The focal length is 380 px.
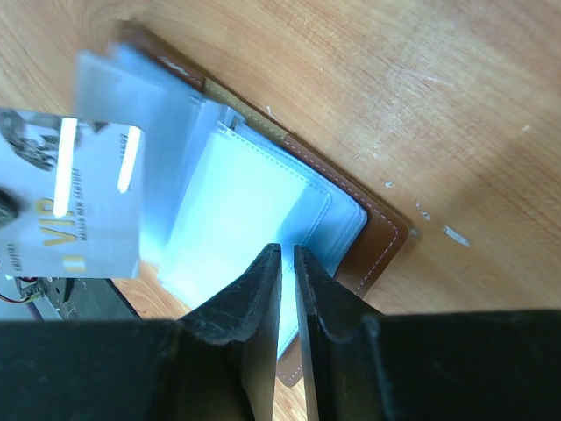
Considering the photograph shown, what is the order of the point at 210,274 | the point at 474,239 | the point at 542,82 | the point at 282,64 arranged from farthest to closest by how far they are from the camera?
the point at 210,274 → the point at 282,64 → the point at 474,239 → the point at 542,82

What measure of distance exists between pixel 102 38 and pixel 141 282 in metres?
0.15

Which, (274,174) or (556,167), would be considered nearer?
(556,167)

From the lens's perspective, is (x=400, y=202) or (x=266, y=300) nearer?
(x=266, y=300)

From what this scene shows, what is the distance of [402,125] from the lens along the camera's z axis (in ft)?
0.38

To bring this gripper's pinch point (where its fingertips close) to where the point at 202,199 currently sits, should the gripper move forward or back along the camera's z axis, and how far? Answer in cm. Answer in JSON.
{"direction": "forward", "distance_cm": 2.1}

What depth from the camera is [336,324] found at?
71 millimetres

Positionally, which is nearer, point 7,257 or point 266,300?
point 266,300

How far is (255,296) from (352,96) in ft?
0.23

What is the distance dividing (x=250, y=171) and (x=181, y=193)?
0.04 m

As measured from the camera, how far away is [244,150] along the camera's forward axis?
148mm

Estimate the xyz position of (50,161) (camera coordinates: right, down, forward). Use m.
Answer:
(-0.076, -0.016, 0.126)

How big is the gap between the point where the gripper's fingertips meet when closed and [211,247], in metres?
0.04

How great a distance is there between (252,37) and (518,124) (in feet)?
0.31

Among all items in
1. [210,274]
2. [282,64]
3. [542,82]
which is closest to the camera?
[542,82]

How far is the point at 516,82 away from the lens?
0.09 meters

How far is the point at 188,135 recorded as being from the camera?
0.16m

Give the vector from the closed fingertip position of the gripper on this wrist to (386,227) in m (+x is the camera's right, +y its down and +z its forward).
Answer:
(0.037, -0.011, -0.022)

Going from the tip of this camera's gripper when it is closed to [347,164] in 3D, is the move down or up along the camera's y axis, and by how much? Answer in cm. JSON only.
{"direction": "up", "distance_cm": 3.3}

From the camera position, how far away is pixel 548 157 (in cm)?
9.4

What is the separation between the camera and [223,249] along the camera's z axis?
173 millimetres

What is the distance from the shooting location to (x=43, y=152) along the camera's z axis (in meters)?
0.12

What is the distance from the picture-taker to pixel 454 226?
11.5 cm

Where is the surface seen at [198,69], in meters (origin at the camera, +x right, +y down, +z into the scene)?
(-0.035, -0.060, 0.160)

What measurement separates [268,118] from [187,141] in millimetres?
41

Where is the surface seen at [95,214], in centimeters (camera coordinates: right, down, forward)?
(-7.0, 0.1, 14.3)
